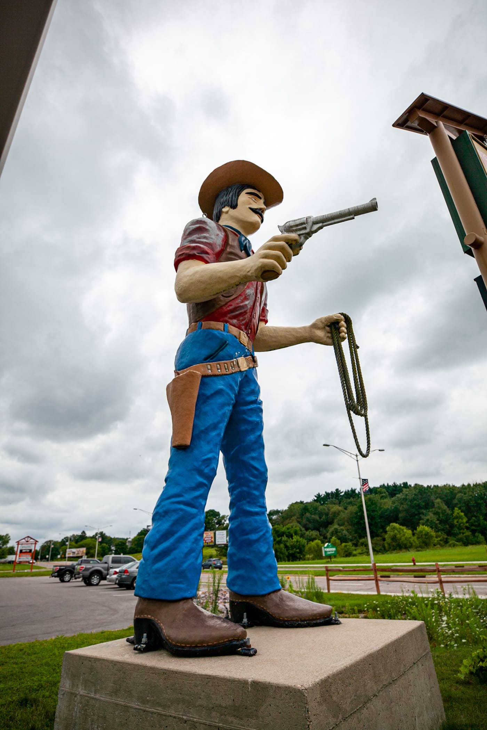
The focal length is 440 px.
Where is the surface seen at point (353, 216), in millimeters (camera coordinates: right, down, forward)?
(615, -835, 2488)

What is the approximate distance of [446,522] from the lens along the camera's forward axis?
49938mm

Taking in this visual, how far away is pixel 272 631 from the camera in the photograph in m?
2.18

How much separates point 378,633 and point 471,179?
9.33 feet

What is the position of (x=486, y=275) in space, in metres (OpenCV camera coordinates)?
(1.57, -0.58, 2.87)

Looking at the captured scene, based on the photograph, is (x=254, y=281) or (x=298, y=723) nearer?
(x=298, y=723)

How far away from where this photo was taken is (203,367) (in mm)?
2318

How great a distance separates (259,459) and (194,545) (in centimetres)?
70

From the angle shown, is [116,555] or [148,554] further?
[116,555]

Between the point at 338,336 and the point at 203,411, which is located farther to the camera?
the point at 338,336

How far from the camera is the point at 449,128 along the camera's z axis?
324cm

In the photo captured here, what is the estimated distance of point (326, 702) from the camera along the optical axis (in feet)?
4.42

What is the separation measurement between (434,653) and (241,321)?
3364 millimetres

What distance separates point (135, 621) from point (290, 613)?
800 millimetres

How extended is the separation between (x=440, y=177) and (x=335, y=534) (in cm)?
5186

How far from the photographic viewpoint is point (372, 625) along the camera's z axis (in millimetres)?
2244

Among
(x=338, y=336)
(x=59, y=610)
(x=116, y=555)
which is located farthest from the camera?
(x=116, y=555)

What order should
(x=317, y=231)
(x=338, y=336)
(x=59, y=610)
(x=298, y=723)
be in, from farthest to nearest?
(x=59, y=610) > (x=338, y=336) > (x=317, y=231) > (x=298, y=723)

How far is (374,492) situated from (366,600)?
64.5 m

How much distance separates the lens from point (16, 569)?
48188mm

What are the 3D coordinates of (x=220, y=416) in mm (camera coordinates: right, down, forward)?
(-116, 266, 2271)

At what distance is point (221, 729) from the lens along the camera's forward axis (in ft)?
4.66

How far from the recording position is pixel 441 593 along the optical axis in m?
6.60
